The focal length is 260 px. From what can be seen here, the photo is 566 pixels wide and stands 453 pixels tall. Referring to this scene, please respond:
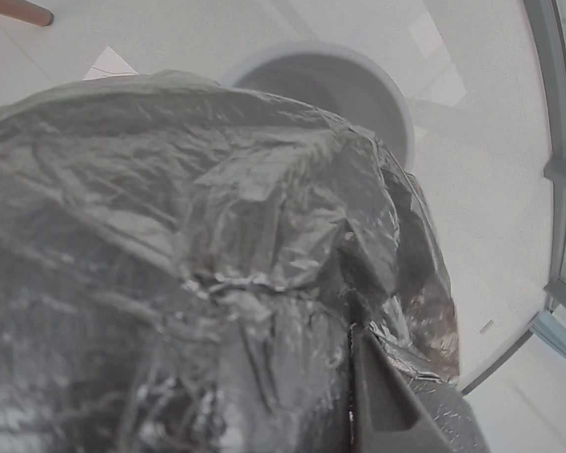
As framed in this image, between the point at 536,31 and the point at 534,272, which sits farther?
the point at 534,272

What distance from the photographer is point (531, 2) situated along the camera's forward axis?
12.09 inches

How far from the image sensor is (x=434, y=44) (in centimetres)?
38.5

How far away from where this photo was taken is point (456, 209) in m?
0.65

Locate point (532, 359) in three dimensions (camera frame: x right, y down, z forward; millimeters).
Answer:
(2709, 1641, 1894)

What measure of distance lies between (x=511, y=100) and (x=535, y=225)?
750 millimetres

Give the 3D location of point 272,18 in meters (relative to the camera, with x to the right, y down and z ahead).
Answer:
(-0.031, -0.325, 0.333)

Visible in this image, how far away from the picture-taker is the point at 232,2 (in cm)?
31.0

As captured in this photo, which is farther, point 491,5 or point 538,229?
point 538,229

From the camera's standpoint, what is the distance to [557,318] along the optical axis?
1.73 m

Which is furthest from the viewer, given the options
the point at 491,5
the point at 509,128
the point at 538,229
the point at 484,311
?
the point at 484,311

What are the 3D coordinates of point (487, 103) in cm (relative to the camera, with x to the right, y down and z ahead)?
(51.6, -31.3, 47.7)

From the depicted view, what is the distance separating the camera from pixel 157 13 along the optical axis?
0.30m

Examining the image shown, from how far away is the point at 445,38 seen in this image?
37.9cm

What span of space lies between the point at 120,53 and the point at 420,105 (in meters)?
0.57

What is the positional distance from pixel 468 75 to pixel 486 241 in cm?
64.8

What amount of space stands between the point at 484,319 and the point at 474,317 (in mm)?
187

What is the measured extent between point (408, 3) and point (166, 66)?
44.4 centimetres

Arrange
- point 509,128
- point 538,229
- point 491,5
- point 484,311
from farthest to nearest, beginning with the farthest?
point 484,311, point 538,229, point 509,128, point 491,5

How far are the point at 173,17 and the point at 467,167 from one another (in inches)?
29.21

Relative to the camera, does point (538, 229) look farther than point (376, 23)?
Yes

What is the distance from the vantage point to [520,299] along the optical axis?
4.302ft

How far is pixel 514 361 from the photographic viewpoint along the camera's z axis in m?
2.03
